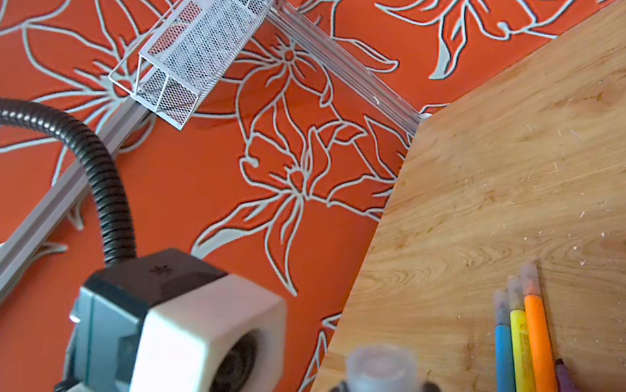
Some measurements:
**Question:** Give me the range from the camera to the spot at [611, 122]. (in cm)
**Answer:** 38.6 cm

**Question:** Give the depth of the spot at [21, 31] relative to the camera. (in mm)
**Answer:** 682 mm

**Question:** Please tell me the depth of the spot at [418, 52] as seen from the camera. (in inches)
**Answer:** 29.7 in

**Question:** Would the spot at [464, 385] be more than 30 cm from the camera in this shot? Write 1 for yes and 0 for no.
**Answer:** 1

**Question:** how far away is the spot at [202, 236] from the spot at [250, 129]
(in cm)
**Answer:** 18.7 cm

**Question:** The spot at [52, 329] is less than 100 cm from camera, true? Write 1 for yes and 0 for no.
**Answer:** 1

